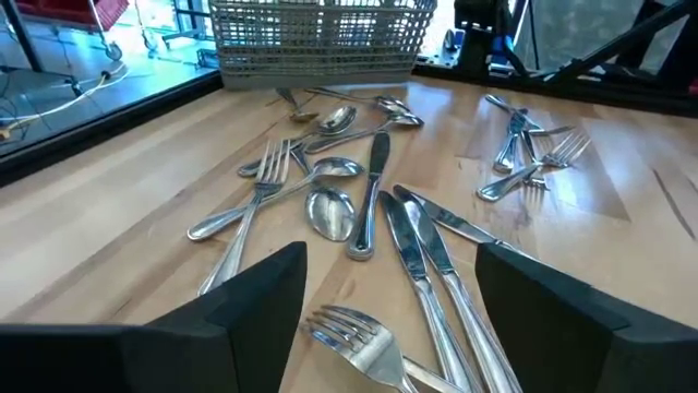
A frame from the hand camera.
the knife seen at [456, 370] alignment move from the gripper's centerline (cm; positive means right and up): (+5, -11)
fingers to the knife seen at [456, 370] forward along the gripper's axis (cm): 7
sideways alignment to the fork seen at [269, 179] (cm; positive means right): -9
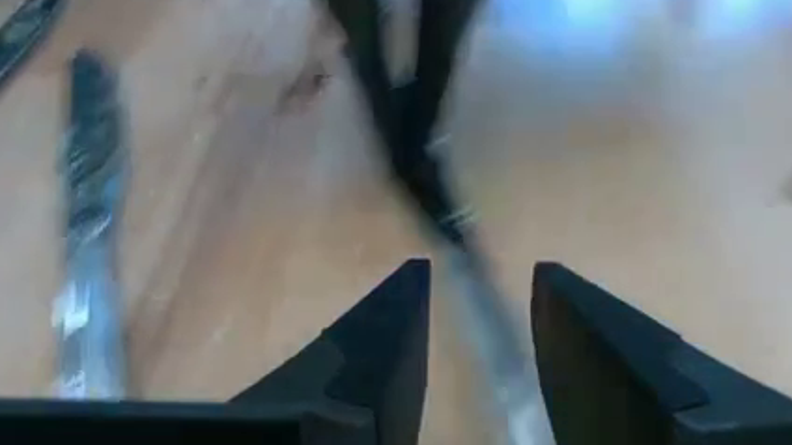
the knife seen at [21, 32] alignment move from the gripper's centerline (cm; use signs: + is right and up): (-20, +3)
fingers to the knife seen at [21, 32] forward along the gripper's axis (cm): 19
